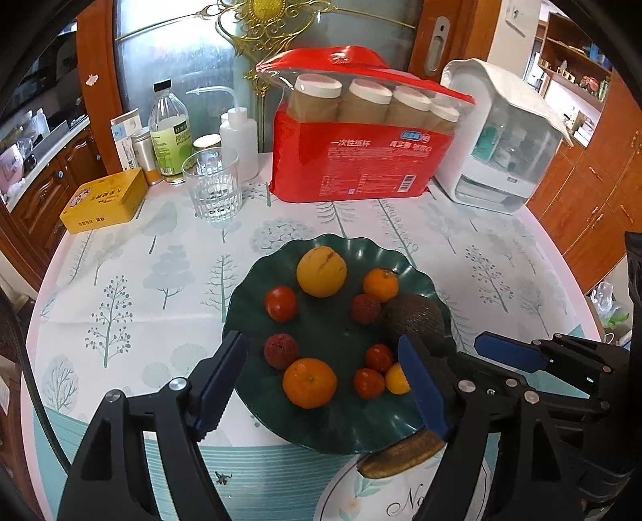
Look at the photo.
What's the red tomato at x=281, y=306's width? approx. 3.2 cm
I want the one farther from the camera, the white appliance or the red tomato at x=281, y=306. the white appliance
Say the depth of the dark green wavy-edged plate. approx. 19.1 cm
